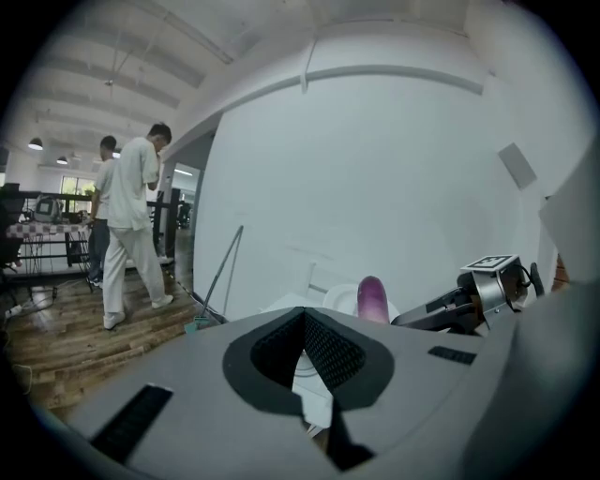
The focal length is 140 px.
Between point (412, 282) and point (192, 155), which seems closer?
point (412, 282)

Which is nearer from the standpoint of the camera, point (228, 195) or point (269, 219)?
point (269, 219)

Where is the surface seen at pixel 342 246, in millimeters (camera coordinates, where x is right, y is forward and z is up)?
(195, 654, -37)

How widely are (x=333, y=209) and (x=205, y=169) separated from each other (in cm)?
136.2

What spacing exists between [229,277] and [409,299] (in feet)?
3.780

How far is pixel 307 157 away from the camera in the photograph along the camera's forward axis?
2.380 ft

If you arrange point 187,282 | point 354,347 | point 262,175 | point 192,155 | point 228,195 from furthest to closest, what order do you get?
point 192,155
point 187,282
point 228,195
point 262,175
point 354,347

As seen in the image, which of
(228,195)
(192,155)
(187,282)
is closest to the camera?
(228,195)

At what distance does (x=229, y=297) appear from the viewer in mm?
1023

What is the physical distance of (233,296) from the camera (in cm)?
99.4

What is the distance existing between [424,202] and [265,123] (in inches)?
44.22

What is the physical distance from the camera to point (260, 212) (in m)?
0.865

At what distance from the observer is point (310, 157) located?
71.9 cm

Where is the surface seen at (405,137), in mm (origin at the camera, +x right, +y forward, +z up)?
(507, 509, 494)

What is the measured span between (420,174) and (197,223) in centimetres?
174.8

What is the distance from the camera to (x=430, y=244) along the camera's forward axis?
0.484 metres

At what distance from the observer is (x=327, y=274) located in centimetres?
68.2

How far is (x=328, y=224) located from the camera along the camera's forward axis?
68.4 cm

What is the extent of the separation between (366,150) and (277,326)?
2.580 ft

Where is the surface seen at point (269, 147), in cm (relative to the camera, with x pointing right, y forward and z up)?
(-21.3, 83.9, 60.8)

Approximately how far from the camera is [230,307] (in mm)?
1024

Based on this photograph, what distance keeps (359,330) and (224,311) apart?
1.358 metres

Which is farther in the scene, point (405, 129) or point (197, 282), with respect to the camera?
point (197, 282)
